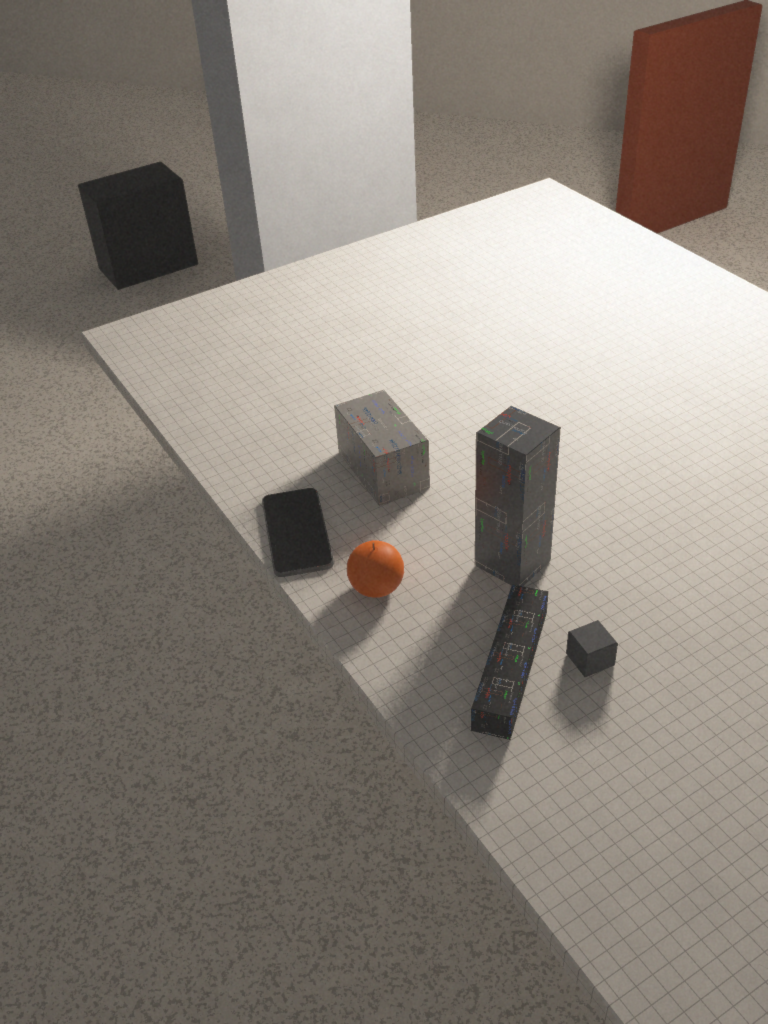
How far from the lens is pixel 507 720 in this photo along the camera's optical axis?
41.71 inches

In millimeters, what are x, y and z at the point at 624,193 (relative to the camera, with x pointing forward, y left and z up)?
(3106, -717, 950)

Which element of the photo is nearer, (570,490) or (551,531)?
(551,531)

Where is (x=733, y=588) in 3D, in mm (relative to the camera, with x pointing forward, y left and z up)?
(1226, -411, -90)

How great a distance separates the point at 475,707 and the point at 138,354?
907 mm

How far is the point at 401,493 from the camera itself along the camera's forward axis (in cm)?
137.3

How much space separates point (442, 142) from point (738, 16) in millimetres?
1225

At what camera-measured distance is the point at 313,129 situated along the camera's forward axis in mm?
2261

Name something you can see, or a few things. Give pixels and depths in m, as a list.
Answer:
- block (591, 648): 1.117 m

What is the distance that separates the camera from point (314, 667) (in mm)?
1987

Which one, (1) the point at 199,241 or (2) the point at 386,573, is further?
(1) the point at 199,241

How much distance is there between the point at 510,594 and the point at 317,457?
39.7 centimetres

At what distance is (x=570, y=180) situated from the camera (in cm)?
356.2

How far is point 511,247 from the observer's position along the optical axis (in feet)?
6.204

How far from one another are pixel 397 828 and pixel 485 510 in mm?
740

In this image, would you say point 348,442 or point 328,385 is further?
point 328,385

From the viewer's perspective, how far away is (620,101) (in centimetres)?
379.8

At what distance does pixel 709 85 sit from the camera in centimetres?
300.4
